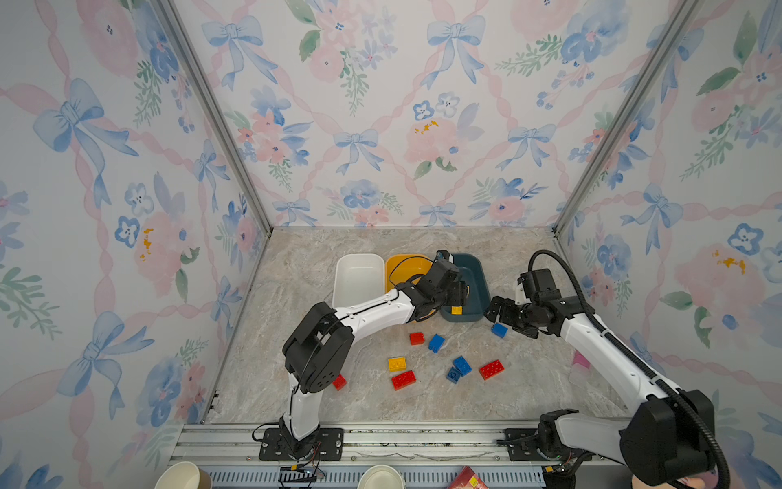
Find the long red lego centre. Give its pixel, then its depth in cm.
(400, 382), 83.8 cm
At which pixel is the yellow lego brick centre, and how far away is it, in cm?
(397, 364), 88.2 cm
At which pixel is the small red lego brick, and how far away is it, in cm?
(416, 339), 93.7 cm
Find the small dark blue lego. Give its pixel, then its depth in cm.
(454, 375), 85.2 cm
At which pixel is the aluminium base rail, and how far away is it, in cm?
(426, 455), 74.2 cm
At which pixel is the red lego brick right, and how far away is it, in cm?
(496, 368), 86.2 cm
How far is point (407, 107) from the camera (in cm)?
90.2
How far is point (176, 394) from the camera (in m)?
0.752
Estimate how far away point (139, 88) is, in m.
0.641
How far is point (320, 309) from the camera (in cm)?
51.7
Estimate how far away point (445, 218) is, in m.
1.240
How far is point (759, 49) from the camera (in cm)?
57.9
